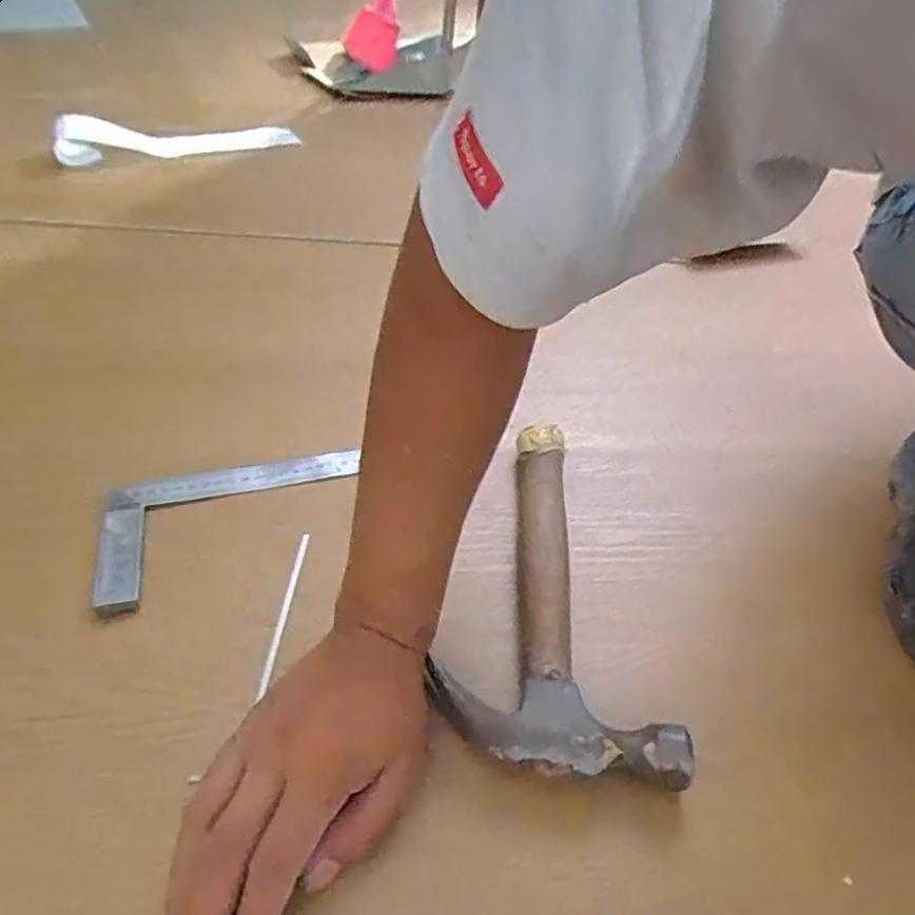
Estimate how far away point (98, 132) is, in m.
1.022
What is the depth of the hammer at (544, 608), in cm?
44.7
